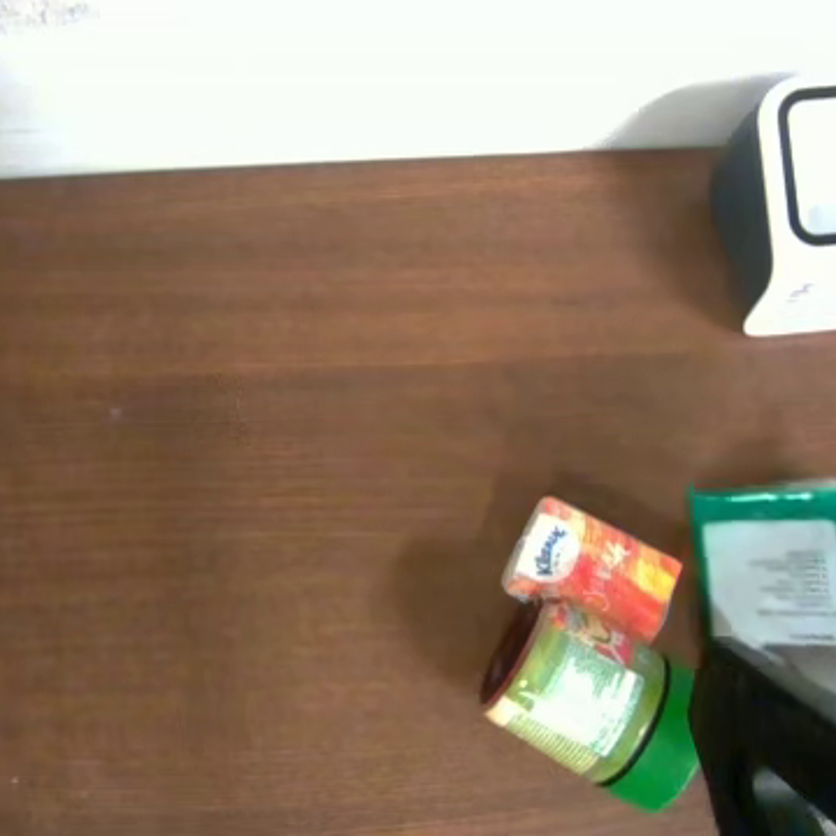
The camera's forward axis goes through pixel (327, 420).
Question: Using the camera axes x forward, y right, z down, what are the x, y, z coordinates of the green-lidded jar in inches?
Answer: [12.7, 4.5, 4.9]

Question: from the fingertips to the white barcode scanner, what's the x, y, z offset in inches? axes are x forward, y right, z down.
Answer: [11.9, 10.5, -6.0]

Question: In the camera frame (x forward, y right, z down), what are the coordinates of the small orange tissue pack if the origin is placed at the point where the gripper's fingertips meet? Use inches.
Answer: [9.8, 4.9, 1.4]

